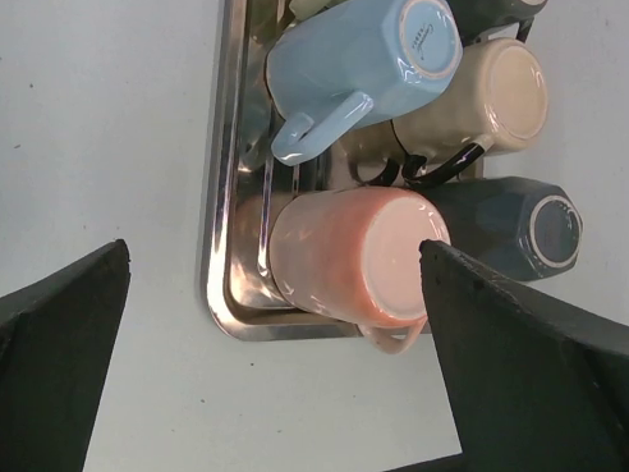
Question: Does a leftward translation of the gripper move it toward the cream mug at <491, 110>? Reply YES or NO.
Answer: NO

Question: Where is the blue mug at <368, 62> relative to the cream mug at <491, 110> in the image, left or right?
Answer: left

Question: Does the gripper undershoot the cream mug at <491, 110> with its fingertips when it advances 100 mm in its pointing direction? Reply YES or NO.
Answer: YES

